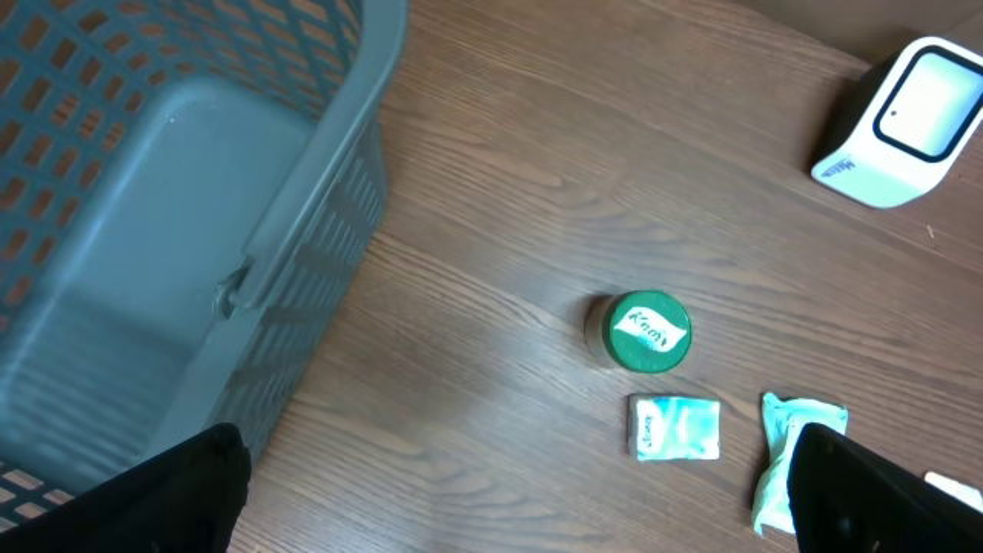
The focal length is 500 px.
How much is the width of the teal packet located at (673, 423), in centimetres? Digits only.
5
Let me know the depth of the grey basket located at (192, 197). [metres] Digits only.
0.44
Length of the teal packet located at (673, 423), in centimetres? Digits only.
8
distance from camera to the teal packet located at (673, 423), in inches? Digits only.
17
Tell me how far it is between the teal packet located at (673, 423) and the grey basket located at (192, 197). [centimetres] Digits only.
47
